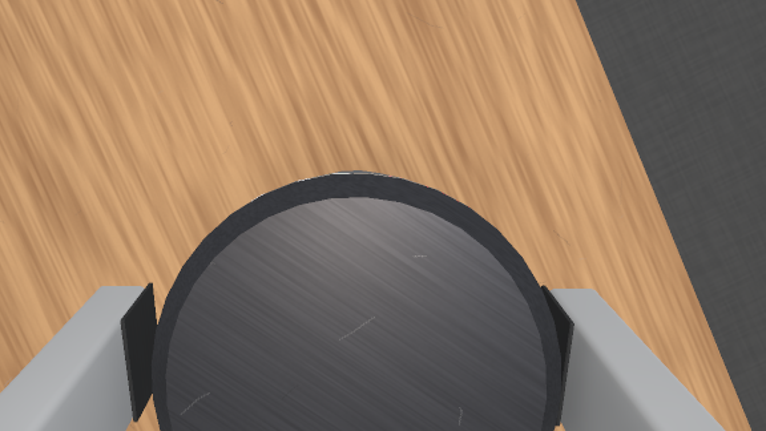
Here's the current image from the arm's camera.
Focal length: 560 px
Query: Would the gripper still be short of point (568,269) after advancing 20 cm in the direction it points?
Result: No
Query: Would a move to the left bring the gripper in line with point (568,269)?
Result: No
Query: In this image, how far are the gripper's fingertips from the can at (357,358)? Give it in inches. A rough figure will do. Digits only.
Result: 1
